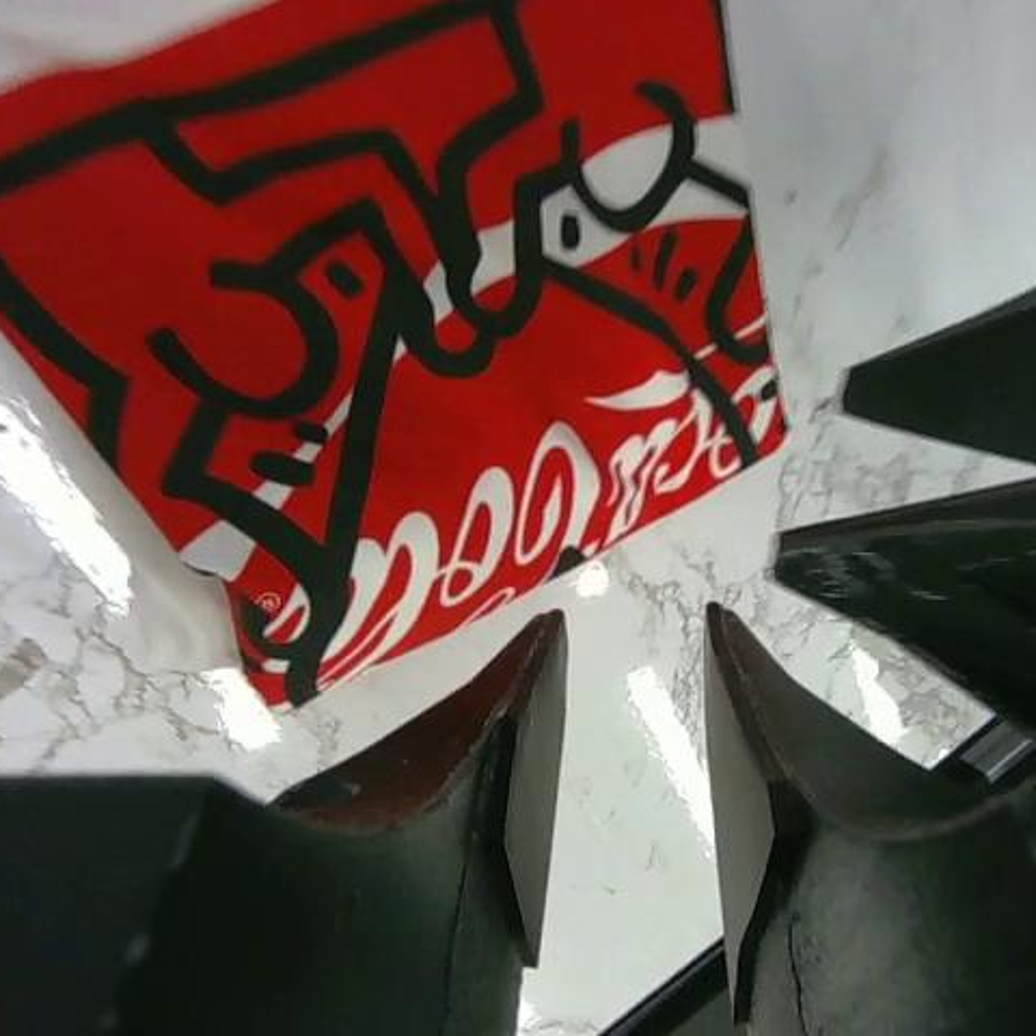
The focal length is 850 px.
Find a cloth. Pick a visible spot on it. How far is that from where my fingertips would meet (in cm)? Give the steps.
Where the fingertips would meet: pixel (631, 627), depth ≈ 14.9 cm
Cloth: pixel (380, 279), depth ≈ 20.7 cm
Ahead = object depth − fingertip depth = 20.7 − 14.9 = 5.8 cm
Right of the fingertips ≈ -6.2 cm
Down from the fingertips ≈ -7.8 cm
Straight-line distance = √(ahead² + right² + down²) = √(5.8² + (-6.2)² + (-7.8)²) = 11.5 cm
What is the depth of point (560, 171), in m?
0.215
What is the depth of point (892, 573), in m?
0.168
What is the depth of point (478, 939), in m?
0.070
